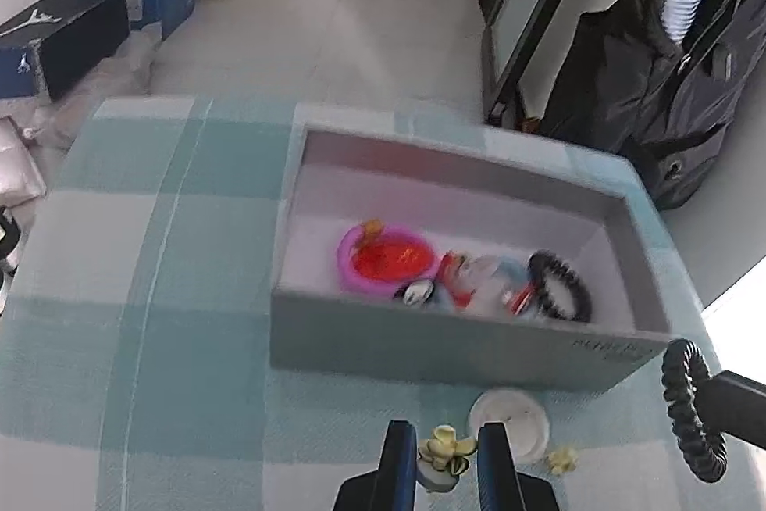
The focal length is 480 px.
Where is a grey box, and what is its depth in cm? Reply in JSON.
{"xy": [472, 203], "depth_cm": 26.1}
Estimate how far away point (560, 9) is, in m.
0.846
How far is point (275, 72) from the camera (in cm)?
101.6
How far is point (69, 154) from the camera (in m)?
0.224
